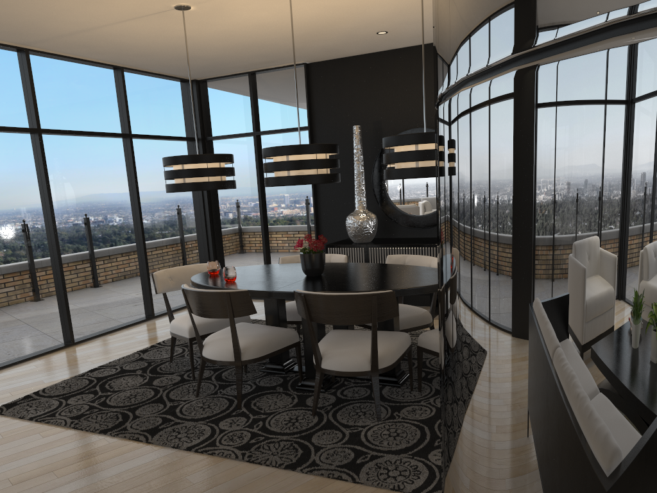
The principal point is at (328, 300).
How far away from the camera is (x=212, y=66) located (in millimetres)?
6223

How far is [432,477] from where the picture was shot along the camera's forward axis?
2.71m

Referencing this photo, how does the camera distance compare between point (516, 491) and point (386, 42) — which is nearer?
point (516, 491)

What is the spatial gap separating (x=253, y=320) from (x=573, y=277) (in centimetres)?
589

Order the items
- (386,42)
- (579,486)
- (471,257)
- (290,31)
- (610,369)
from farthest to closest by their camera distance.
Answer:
1. (386,42)
2. (290,31)
3. (471,257)
4. (579,486)
5. (610,369)

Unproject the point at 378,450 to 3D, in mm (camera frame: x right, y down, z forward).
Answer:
(265, 796, 3017)

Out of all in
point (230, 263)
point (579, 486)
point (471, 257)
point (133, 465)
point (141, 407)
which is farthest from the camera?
point (230, 263)

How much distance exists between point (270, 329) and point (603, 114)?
3763mm

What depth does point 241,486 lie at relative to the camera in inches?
109

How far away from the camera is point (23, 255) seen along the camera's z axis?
511cm

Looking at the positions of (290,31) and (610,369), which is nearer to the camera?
(610,369)

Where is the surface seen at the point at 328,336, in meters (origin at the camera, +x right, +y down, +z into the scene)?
(0.00, 0.23, 3.73)

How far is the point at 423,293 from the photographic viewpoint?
3466mm

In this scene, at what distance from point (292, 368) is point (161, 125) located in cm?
375

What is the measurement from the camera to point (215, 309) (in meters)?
3.61

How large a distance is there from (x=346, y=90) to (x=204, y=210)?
2.34 metres

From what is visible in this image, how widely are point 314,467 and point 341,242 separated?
12.0 ft

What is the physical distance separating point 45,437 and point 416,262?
2898 millimetres

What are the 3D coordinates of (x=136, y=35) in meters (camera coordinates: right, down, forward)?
(-1.63, -2.26, 4.82)

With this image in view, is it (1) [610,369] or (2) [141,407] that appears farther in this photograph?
(2) [141,407]

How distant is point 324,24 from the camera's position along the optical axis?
4.84 meters

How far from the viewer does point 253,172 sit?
694cm

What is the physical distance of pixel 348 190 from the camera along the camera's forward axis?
6.46m
